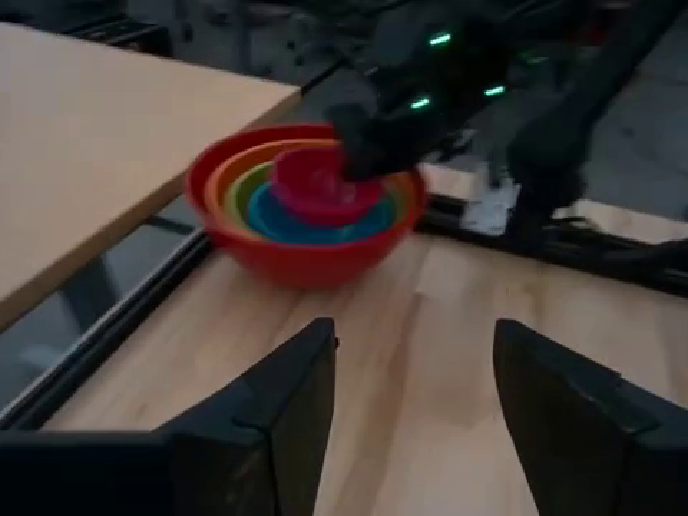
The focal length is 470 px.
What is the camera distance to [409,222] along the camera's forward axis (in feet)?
1.495

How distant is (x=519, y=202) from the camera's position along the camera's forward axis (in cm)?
56.4

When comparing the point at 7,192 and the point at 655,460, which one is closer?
the point at 655,460

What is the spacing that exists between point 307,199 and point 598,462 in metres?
0.448

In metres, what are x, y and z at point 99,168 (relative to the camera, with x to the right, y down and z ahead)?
(-0.324, -0.120, 0.646)

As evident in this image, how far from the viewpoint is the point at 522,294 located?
1.753 feet

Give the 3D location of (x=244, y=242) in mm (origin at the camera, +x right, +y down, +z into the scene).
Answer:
(-88, -13, 426)

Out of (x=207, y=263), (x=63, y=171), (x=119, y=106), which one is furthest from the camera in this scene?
(x=119, y=106)

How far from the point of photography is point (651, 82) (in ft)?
12.490

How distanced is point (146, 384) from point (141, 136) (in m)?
0.435

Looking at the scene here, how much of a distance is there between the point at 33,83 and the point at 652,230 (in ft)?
3.435

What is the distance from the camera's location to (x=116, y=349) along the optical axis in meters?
0.459

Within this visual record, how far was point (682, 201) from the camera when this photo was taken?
92.47 inches

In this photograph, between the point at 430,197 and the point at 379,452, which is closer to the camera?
the point at 379,452

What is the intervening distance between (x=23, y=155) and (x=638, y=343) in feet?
2.658

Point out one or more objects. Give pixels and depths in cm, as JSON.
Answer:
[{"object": "magenta-pink bowl", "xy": [318, 184], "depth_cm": 51.6}]

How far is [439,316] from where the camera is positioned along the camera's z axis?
506 mm

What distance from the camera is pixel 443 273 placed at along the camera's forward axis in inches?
22.05
